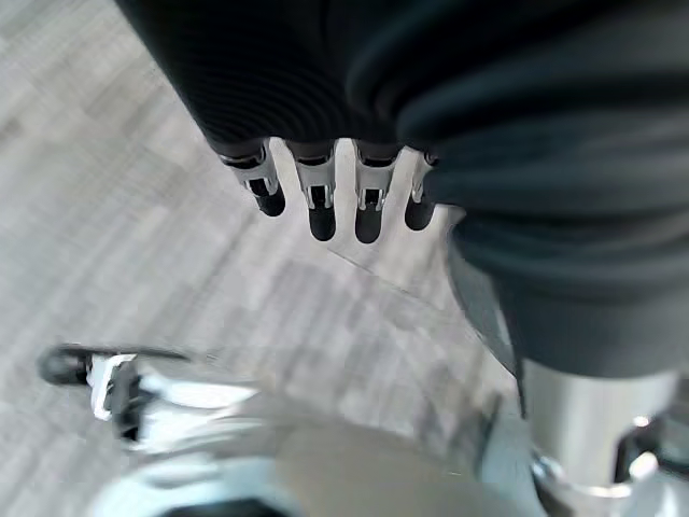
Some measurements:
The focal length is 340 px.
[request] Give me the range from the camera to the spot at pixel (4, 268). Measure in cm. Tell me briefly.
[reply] The depth is 47.4 centimeters.
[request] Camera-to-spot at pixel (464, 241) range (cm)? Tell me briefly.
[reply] I'd estimate 6.7 centimeters.
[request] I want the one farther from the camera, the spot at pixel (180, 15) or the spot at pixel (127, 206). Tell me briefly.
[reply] The more distant is the spot at pixel (127, 206).
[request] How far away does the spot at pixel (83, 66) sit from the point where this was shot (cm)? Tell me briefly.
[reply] About 56.7 centimeters from the camera.
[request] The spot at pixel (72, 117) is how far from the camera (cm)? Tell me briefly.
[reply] Somewhere near 54.4 centimeters.
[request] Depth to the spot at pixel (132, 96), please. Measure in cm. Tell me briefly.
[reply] That's 57.9 centimeters.
